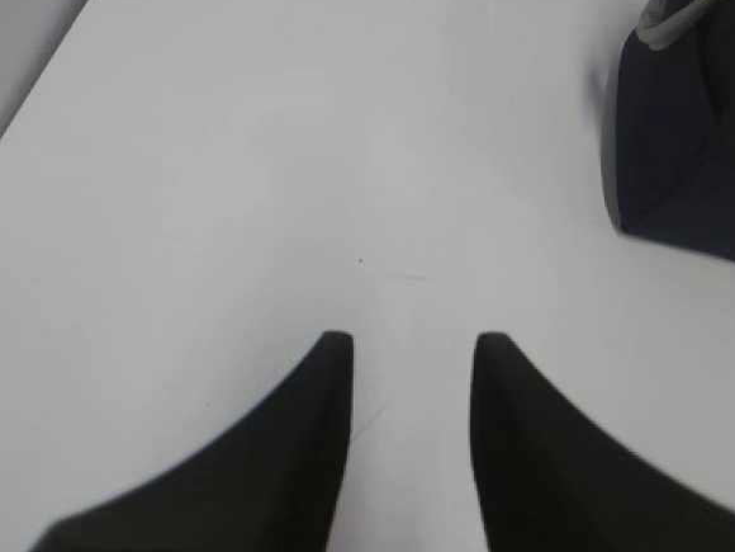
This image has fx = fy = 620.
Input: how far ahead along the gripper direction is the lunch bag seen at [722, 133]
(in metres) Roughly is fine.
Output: 0.27 m in the pointing direction.
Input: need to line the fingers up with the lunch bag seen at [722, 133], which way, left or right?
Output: For the lunch bag seen at [722, 133], it's right.
